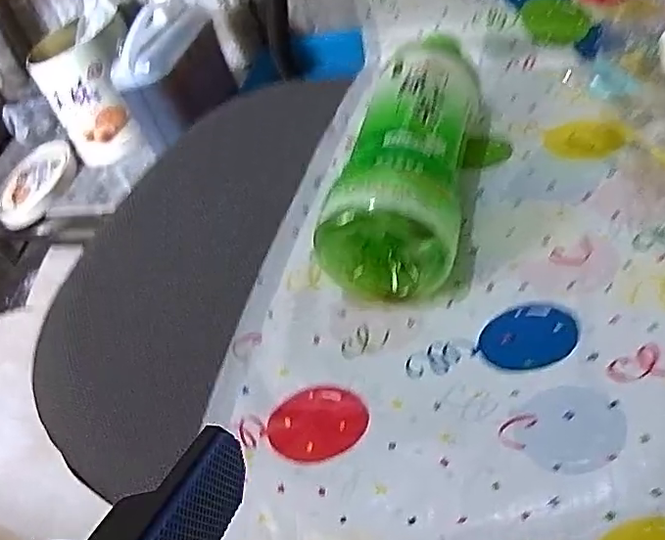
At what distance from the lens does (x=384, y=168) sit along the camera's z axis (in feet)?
0.905

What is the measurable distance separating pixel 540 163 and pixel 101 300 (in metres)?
0.286

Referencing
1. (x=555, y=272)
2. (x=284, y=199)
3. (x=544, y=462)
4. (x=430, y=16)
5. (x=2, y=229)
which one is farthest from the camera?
(x=2, y=229)

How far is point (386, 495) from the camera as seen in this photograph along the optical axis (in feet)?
0.781

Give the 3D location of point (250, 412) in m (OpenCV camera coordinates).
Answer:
(-0.042, 0.068, 0.286)

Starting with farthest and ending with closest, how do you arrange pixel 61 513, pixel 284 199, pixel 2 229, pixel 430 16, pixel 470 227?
1. pixel 2 229
2. pixel 61 513
3. pixel 430 16
4. pixel 284 199
5. pixel 470 227

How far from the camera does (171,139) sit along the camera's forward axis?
97.7cm

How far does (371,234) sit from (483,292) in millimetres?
63

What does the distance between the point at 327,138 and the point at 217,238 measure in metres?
0.108

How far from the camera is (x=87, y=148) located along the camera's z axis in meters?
1.178

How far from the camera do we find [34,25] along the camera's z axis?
1248 millimetres

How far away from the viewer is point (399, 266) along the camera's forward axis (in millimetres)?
284

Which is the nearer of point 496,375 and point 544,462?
point 544,462

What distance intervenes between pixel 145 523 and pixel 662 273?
0.816ft

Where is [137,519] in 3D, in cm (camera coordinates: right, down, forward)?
(-3.2, 3.8, 8.6)

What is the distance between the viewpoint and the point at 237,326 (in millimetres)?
324

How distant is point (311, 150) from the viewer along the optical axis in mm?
413

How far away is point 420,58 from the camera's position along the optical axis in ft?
1.125

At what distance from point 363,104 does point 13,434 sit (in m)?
0.963

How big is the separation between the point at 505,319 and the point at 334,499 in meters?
0.114

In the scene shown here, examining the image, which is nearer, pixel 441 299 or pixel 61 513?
pixel 441 299

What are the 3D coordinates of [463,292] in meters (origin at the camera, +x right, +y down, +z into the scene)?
(0.064, 0.011, 0.291)

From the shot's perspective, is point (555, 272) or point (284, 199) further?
point (284, 199)
